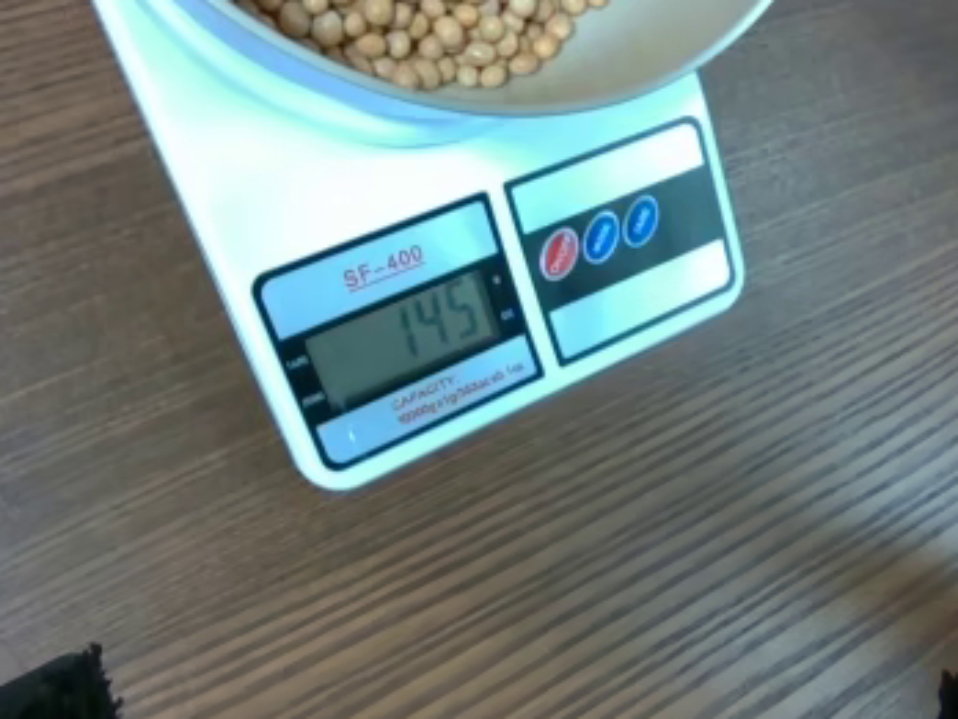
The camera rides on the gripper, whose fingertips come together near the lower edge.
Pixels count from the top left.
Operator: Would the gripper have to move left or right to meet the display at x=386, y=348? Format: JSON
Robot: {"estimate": "left"}
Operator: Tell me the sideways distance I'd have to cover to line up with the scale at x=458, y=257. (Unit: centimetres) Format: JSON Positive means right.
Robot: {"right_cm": -2.5}
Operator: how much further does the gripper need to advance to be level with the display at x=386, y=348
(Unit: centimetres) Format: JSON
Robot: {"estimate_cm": 14.9}
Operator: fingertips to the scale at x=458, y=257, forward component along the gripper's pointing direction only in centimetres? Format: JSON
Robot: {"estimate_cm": 16.4}
